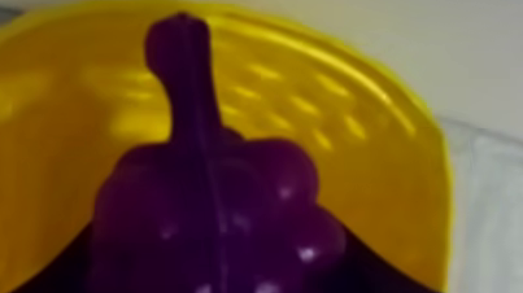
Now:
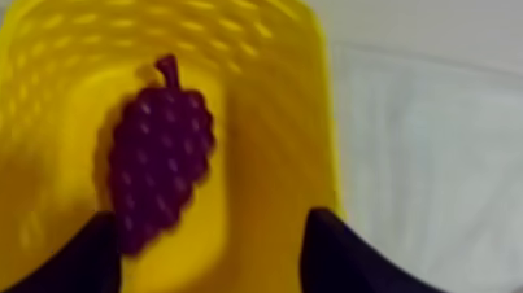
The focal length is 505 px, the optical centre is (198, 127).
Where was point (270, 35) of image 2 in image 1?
[363, 135]
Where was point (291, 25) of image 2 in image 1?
[400, 138]
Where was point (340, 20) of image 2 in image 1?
[439, 88]
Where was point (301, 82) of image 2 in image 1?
[397, 231]
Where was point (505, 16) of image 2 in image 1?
out of view
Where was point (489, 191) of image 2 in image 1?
out of view
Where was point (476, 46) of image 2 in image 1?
out of view
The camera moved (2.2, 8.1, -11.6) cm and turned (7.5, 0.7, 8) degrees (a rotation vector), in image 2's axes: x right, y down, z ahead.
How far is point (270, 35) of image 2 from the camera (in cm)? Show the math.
In image 1: (363, 135)
Lens distortion: too large to triangulate
Depth ≈ 32.3 cm
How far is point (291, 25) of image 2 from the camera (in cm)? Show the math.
In image 1: (400, 138)
Lens distortion: too large to triangulate
Depth ≈ 30.4 cm
